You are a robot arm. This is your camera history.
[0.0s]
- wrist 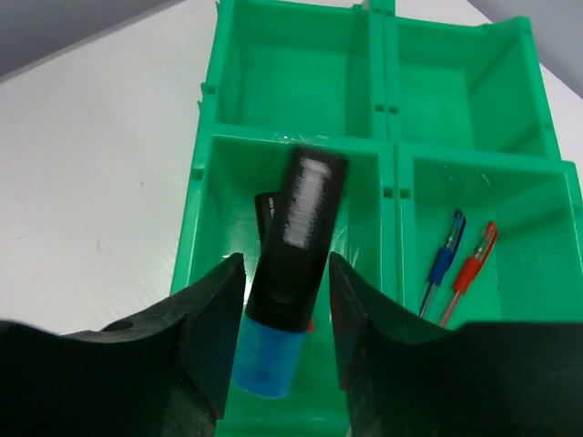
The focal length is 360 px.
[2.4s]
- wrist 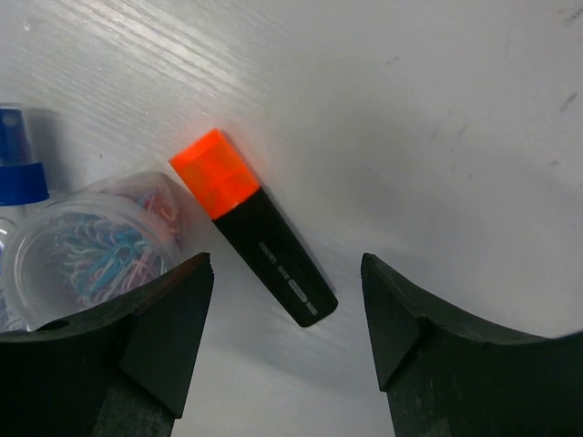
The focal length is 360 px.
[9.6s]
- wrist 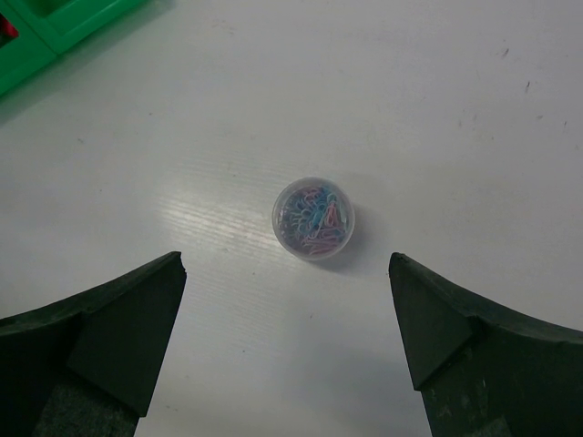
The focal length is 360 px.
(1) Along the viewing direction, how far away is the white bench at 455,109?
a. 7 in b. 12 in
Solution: b
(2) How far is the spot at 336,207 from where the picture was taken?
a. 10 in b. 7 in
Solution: a
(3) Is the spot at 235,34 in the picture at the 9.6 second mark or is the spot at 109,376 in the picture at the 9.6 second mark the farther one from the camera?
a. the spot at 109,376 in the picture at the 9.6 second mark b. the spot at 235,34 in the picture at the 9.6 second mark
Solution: b
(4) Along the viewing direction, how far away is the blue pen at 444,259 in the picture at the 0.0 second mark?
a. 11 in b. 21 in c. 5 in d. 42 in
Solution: a
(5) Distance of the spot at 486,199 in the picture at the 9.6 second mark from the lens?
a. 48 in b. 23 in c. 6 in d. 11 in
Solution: d
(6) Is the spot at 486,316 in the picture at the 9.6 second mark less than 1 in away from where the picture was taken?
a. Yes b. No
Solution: b
